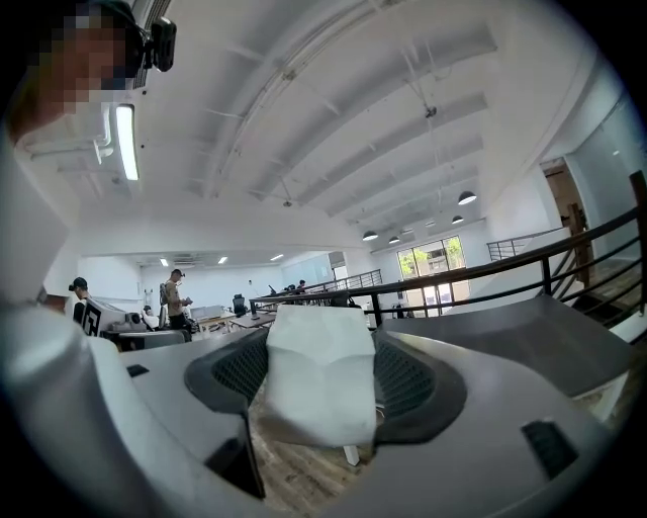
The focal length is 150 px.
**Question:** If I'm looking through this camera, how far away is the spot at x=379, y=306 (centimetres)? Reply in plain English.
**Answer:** The spot at x=379, y=306 sits 137.9 cm from the camera.

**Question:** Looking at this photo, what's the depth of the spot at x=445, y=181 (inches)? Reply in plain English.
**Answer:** The z-distance from the camera to the spot at x=445, y=181 is 169.5 in.

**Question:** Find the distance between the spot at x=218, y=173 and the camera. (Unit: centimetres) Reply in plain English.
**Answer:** From the viewpoint of this photo, the spot at x=218, y=173 is 247.8 cm away.

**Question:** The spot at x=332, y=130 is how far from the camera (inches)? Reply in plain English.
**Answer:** From where the picture was taken, the spot at x=332, y=130 is about 89.4 in away.

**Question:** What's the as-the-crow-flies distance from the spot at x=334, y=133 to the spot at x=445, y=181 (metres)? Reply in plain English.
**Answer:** The vector from the spot at x=334, y=133 to the spot at x=445, y=181 has a length of 4.686 m.

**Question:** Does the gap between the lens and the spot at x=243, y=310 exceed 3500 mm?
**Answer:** Yes

